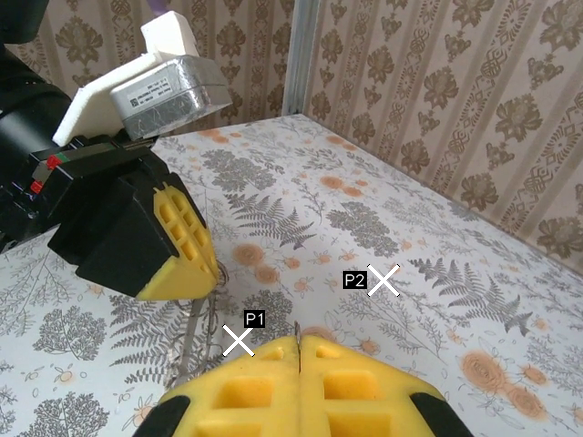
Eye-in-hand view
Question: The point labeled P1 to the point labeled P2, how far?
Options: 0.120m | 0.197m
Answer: 0.197m

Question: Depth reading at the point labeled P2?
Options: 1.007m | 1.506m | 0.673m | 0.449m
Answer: 0.449m

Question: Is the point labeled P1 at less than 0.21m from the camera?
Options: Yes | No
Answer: No

